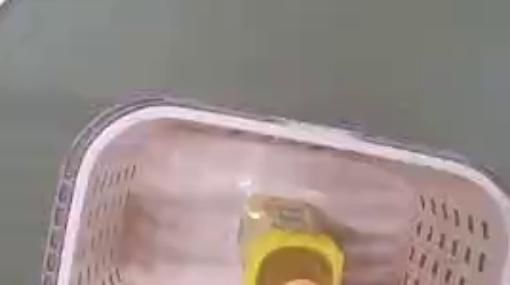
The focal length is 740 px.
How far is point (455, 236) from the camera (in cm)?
54.2
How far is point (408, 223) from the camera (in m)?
0.628
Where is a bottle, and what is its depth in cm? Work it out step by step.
Position in the image: (292, 257)
Opposite edges: (244, 259), (343, 259)
Size in the image = 343 - 244 = 99 px
Physical size ~ 6.2 cm
Distance from the camera = focal length * physical size / size in the image = 740 * 6.2 / 99 = 46.3 cm
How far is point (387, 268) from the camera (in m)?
0.638
